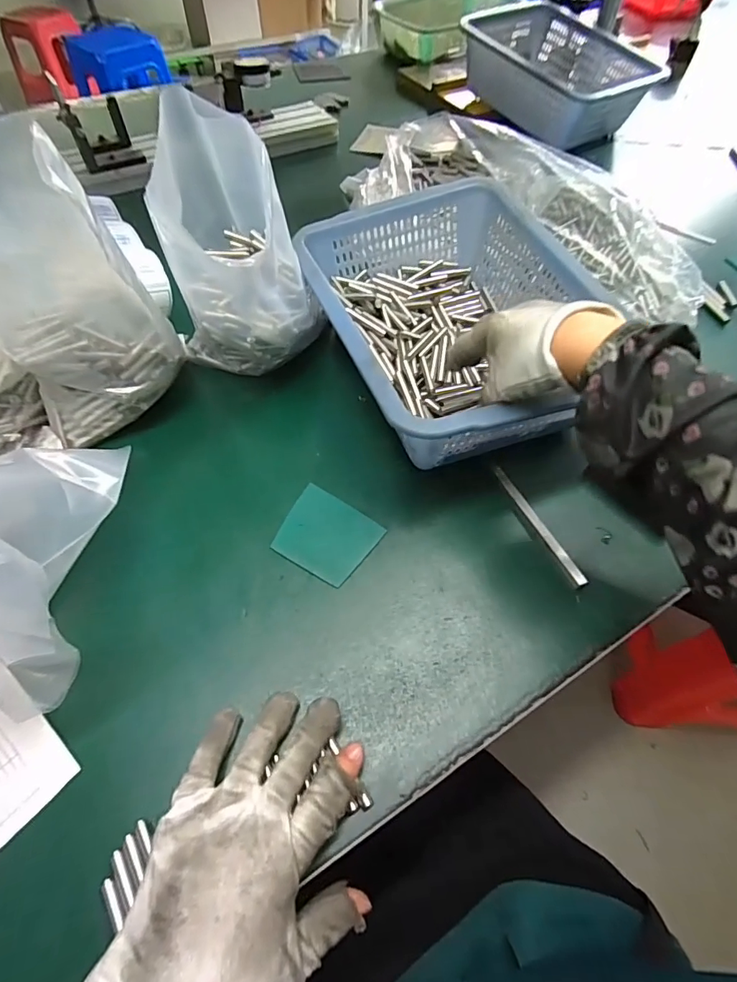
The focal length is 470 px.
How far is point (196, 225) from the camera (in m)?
0.347
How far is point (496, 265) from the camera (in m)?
0.390
